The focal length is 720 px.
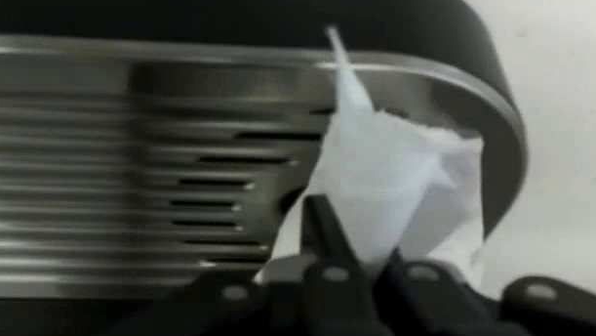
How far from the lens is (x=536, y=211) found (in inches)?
12.15

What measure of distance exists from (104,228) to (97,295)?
0.135ft

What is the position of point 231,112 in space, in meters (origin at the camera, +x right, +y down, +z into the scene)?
(-0.017, -0.014, 0.181)

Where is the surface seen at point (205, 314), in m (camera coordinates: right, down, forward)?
(-0.015, 0.023, 0.113)

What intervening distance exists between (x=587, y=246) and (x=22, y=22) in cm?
27.2

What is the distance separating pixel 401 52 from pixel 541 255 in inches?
7.75

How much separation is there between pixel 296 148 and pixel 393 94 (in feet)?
0.10

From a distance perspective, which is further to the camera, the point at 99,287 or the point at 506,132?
the point at 99,287

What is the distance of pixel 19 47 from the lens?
156 millimetres

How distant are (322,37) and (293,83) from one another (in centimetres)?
1.3

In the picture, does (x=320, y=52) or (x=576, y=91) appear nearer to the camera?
(x=320, y=52)

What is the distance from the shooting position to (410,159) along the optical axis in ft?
0.50

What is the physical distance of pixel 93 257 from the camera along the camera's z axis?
22.6cm

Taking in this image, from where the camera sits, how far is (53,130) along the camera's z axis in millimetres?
178

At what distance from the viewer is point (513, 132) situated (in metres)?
0.20

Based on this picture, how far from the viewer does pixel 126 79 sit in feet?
0.55

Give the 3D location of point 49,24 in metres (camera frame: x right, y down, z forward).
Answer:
(-0.057, -0.033, 0.159)

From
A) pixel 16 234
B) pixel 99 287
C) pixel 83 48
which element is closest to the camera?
pixel 83 48

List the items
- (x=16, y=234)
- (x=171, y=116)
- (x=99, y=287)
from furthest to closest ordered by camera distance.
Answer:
(x=99, y=287)
(x=16, y=234)
(x=171, y=116)

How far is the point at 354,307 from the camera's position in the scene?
118mm

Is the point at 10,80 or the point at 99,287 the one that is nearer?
the point at 10,80

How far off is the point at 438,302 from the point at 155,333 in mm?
48

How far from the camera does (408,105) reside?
184mm
